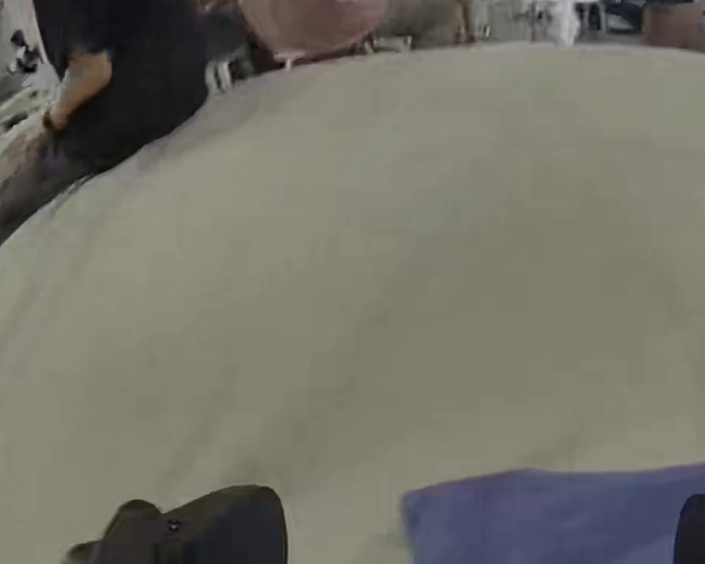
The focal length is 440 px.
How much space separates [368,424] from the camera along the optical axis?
179mm

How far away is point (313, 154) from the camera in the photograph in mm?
425

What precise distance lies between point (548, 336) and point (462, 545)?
0.338 ft

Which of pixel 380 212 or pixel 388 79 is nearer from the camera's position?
pixel 380 212

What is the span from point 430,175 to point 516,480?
24.8 centimetres

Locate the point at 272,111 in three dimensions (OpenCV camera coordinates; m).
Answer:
(-0.125, -0.242, 0.607)

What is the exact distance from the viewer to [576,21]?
9.228 feet

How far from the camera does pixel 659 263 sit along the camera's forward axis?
197 millimetres

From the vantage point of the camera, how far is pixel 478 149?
35.0 centimetres

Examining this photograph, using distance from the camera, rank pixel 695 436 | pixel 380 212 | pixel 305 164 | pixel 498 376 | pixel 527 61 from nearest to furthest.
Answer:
pixel 695 436, pixel 498 376, pixel 380 212, pixel 305 164, pixel 527 61

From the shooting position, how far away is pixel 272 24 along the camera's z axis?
1099 millimetres

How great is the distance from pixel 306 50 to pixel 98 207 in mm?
852

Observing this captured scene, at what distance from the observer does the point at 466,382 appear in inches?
7.09

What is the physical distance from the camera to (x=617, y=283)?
19.6 cm

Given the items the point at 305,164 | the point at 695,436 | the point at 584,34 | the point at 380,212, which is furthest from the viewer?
the point at 584,34

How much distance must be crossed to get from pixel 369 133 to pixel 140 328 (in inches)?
11.22

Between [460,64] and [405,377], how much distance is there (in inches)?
22.01

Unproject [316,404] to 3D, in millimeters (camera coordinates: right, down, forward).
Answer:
(-18, 55, 195)

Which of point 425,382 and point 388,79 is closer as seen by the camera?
point 425,382

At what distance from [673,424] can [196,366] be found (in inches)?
9.28

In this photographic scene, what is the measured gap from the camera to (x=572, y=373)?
16.6cm

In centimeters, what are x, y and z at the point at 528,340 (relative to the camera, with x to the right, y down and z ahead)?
(8.0, 2.7, 18.7)

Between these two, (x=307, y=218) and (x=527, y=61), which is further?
(x=527, y=61)
